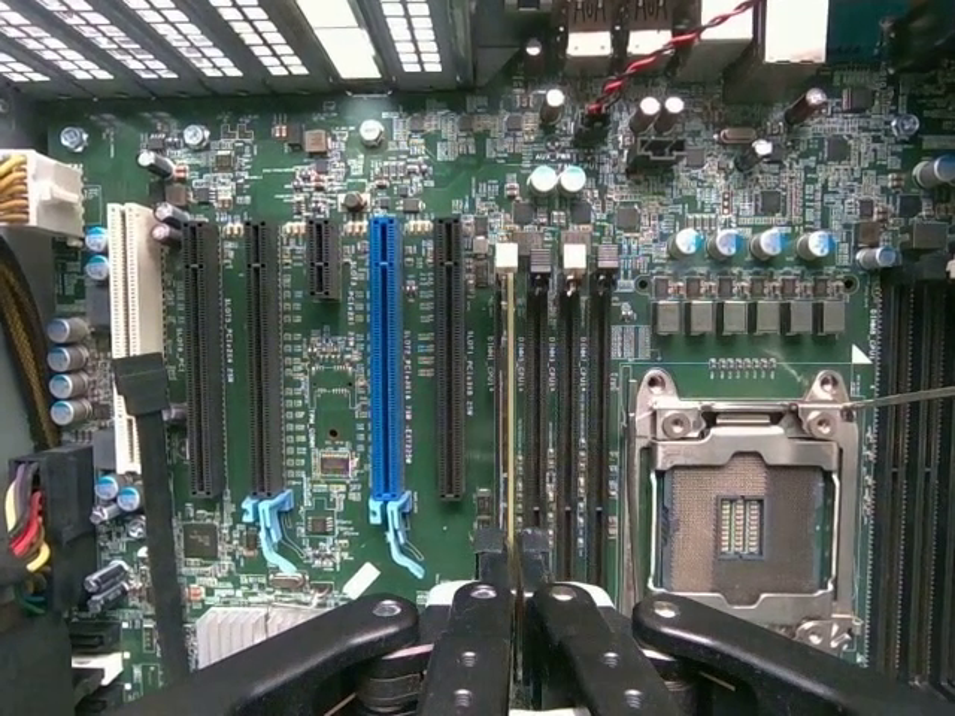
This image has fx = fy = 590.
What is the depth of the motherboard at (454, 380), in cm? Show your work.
Real size ≈ 26.8 cm
Edges: (63, 398), (877, 361)
Size in pixels = √((877 − 63)² + (398 − 361)²) = 815 px
Depth = focal length × real size ÷ size in pixels = 590 × 26.8 ÷ 815 = 19.4 cm
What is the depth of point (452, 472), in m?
0.189
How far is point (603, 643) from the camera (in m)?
0.089
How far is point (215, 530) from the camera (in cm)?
20.0
